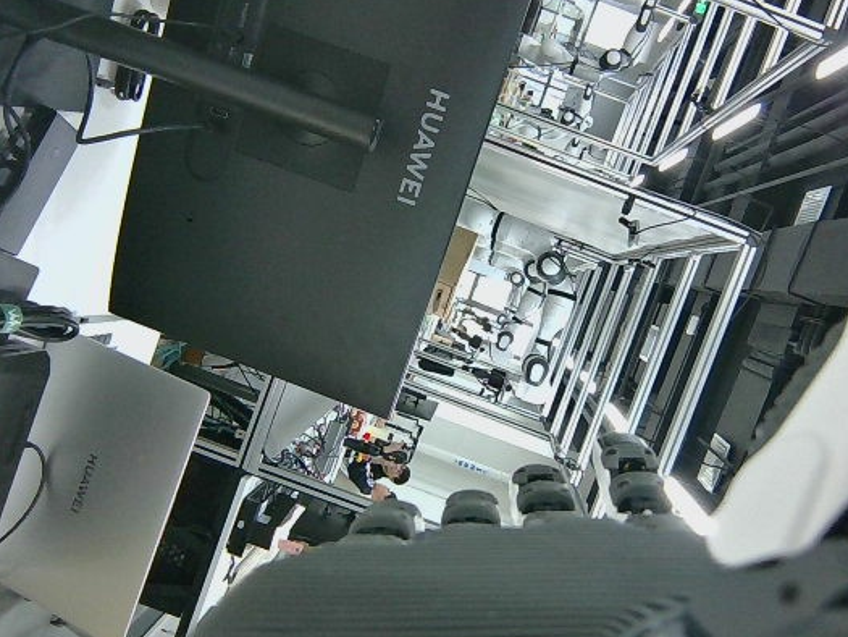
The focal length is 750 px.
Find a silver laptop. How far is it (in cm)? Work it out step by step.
Location: (115, 426)
Endpoints: (46, 606), (133, 361)
Size in pixels = sqrt((133 - 46)^2 + (606 - 361)^2) = 260 px
Real size ≈ 30.1 cm
Distance = focal length * real size / size in pixels = 750 * 30.1 / 260 = 86.8 cm
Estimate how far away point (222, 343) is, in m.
0.757
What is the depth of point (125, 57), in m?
0.607
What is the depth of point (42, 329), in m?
0.708
